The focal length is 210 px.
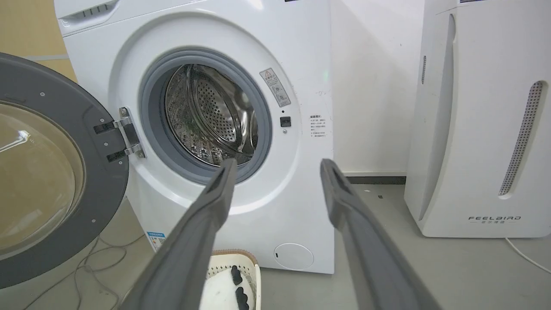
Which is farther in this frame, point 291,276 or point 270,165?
point 291,276

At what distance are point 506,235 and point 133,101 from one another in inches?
45.09

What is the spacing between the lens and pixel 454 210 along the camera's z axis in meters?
0.618

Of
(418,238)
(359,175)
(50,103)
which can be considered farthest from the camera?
(359,175)

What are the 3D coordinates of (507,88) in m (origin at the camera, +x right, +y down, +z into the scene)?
(0.516, -0.144, 0.442)

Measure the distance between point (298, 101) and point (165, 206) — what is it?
49.3 centimetres

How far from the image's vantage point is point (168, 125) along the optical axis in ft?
1.969

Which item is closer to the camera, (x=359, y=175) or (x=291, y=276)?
(x=291, y=276)

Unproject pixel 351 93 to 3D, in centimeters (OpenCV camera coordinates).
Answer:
(31.0, -24.2, 85.6)

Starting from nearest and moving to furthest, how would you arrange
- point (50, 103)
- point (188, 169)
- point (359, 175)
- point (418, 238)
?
point (50, 103)
point (188, 169)
point (418, 238)
point (359, 175)

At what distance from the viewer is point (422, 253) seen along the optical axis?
650 millimetres

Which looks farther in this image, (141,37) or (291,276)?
(291,276)

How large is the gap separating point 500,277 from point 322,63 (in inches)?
29.68

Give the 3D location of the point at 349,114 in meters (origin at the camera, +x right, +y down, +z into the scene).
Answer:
(0.315, -0.164, 0.893)

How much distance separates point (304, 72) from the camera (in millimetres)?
386

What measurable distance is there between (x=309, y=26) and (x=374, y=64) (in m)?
0.555

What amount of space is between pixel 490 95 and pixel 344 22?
0.512 m

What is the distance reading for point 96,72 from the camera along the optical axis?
0.481 meters

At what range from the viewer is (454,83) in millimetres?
482

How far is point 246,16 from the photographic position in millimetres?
369

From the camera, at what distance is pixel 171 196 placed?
60.3 centimetres

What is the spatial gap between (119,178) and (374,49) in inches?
36.16

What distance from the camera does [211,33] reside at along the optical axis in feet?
1.340
